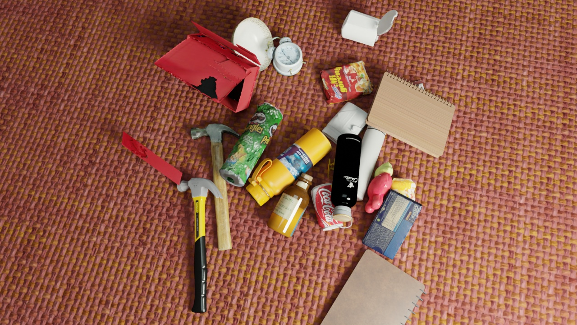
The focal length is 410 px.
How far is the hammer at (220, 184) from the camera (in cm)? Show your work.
Edges: (199, 127), (229, 249)
Actual span parallel to the image plane ≈ 32.1 cm
Span in the image = √((229 - 199)² + (249 - 127)²) = 126 px
Distance from the camera = focal length × actual span / span in the image = 410 × 32.1 / 126 = 104.5 cm
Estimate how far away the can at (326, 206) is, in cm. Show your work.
Edges: (319, 184), (332, 229)
Actual span parallel to the image plane ≈ 11.3 cm
Span in the image = √((332 - 319)² + (229 - 184)²) = 47 px
Distance from the camera = focal length × actual span / span in the image = 410 × 11.3 / 47 = 98.6 cm
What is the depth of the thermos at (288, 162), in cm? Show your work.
Edges: (250, 194), (324, 134)
Actual span parallel to the image plane ≈ 23.9 cm
Span in the image = √((324 - 250)² + (194 - 134)²) = 95 px
Distance from the camera = focal length × actual span / span in the image = 410 × 23.9 / 95 = 103.1 cm
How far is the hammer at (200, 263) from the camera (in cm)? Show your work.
Edges: (189, 179), (205, 311)
Actual span parallel to the image plane ≈ 32.2 cm
Span in the image = √((205 - 189)² + (311 - 179)²) = 133 px
Distance from the camera = focal length × actual span / span in the image = 410 × 32.2 / 133 = 99.3 cm
